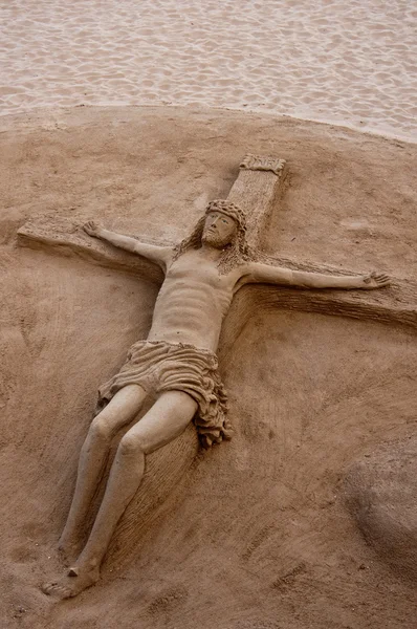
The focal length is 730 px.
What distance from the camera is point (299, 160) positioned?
297 inches

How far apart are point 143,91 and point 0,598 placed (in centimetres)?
792

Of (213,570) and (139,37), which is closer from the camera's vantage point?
(213,570)

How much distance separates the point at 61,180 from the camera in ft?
23.9

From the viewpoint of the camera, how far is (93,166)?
24.6ft

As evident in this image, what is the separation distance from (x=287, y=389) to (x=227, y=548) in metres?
1.32

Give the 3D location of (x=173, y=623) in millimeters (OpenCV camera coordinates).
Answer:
(-202, 1776, 4188)

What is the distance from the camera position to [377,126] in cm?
976

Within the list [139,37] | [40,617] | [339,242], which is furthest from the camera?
[139,37]

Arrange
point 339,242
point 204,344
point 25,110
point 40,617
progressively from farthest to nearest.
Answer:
point 25,110 > point 339,242 > point 204,344 > point 40,617

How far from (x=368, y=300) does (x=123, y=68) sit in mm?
6881

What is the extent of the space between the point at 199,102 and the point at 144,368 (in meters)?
6.22

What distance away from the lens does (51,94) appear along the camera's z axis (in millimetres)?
10352

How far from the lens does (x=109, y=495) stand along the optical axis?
174 inches

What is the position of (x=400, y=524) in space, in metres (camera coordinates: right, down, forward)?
(1.18, 1.29, 4.46)

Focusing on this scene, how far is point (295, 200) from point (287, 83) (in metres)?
4.47

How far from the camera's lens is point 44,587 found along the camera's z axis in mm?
4320

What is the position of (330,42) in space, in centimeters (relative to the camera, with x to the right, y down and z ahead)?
(195, -434, 1161)

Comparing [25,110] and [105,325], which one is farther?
[25,110]

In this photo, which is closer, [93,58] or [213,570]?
[213,570]

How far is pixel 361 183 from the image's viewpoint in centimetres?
721

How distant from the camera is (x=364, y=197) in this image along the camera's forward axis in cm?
702

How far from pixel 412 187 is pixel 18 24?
25.5 ft
